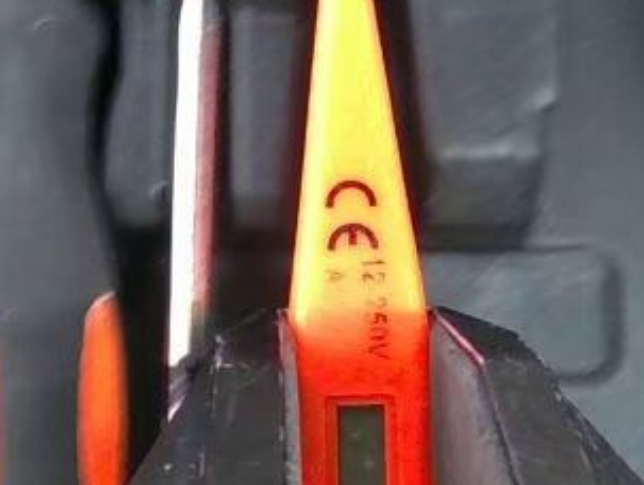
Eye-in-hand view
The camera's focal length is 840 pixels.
pixel x=77, y=213 z-depth (inches) = 3.8
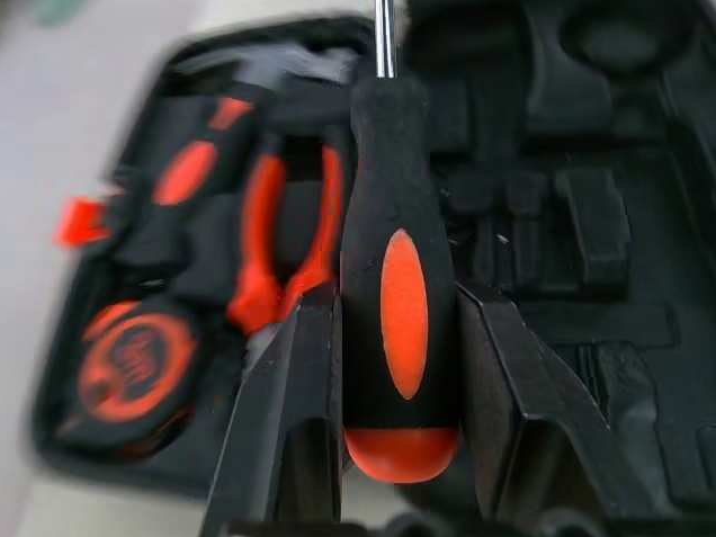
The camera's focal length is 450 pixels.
pixel x=464, y=376 z-depth (inches) = 3.1
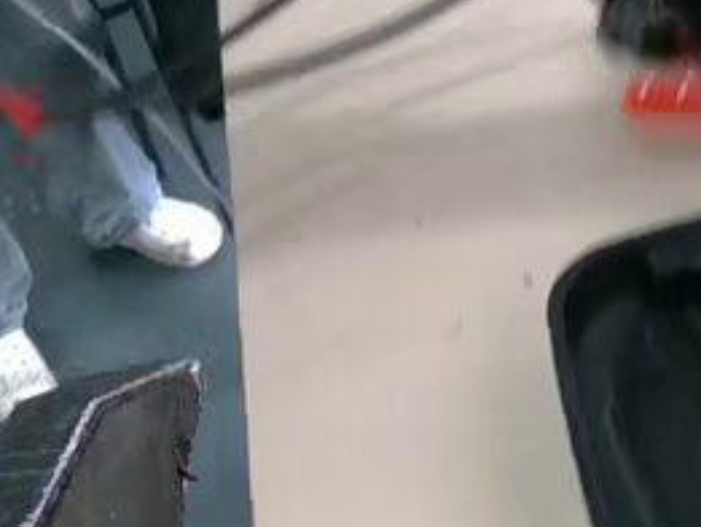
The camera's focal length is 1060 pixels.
pixel x=549, y=149 z-depth (inches) = 15.6
